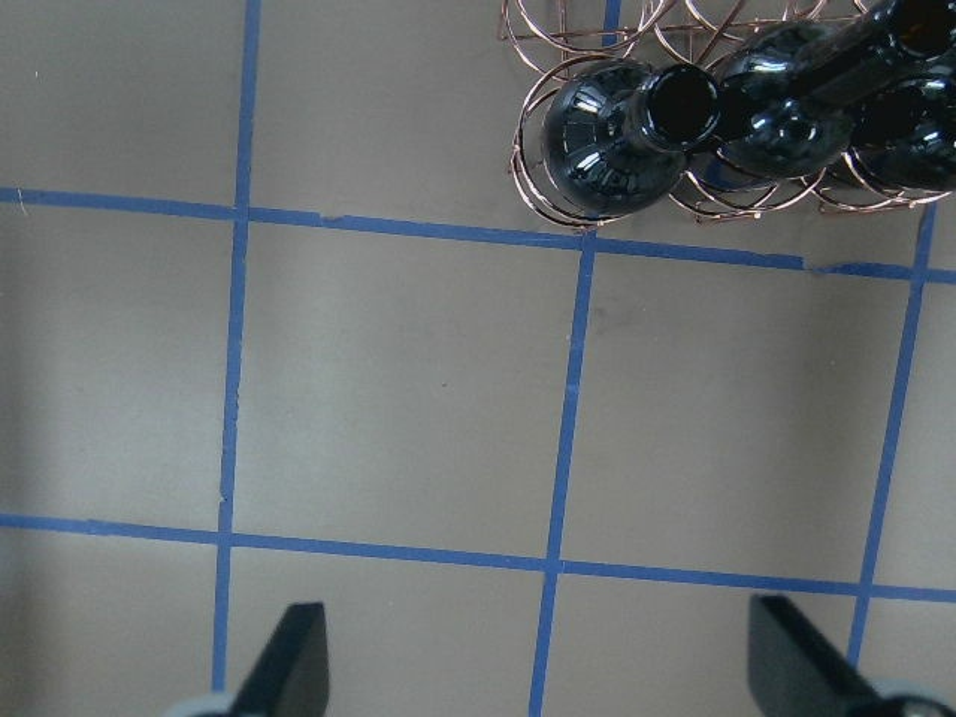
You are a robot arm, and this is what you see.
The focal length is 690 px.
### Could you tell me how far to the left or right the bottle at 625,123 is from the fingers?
4.0 centimeters right

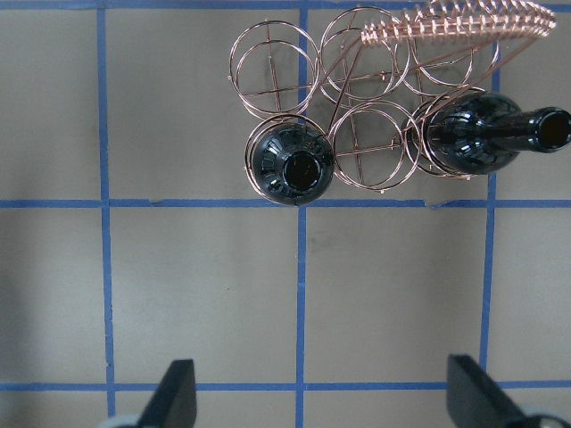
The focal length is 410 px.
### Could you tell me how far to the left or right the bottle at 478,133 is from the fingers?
14.2 centimeters right

